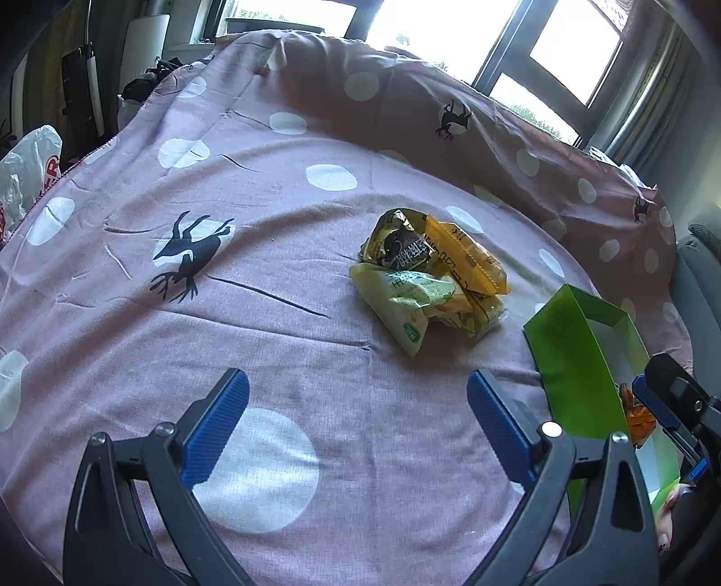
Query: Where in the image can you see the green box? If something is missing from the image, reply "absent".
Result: [572, 361]
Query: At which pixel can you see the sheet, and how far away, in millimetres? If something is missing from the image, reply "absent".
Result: [271, 316], 178 mm
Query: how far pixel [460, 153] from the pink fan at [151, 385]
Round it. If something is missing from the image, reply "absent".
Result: absent
